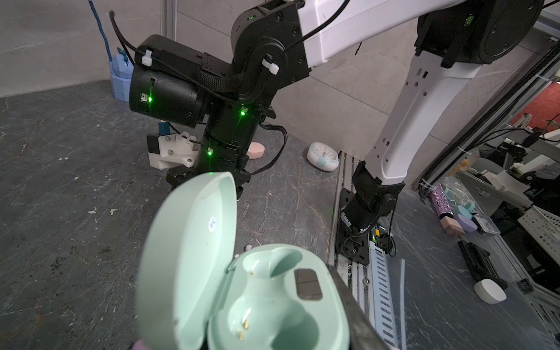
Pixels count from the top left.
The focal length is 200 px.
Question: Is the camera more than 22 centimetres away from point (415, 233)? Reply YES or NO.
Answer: YES

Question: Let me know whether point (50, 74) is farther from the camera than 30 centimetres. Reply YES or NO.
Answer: YES

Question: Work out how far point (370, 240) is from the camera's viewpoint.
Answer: 46.3 centimetres

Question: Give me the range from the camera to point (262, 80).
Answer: 17.9 centimetres

